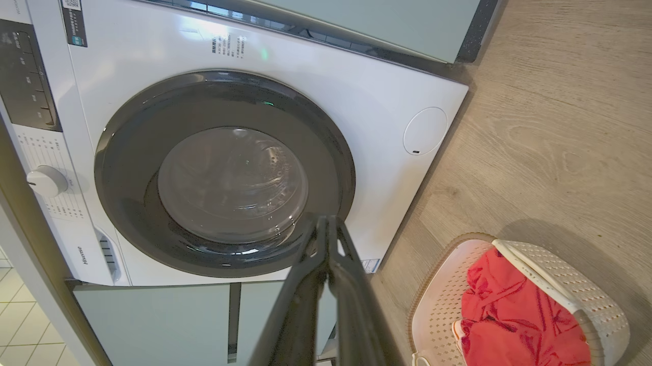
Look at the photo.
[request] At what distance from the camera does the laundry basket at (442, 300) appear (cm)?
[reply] ~47 cm
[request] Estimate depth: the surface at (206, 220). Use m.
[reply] ~0.57 m
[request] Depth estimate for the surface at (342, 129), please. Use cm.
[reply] ~51 cm
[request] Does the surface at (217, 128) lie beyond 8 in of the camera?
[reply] yes
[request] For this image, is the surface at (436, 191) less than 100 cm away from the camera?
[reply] yes
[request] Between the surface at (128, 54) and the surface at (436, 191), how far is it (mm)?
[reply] ~683 mm
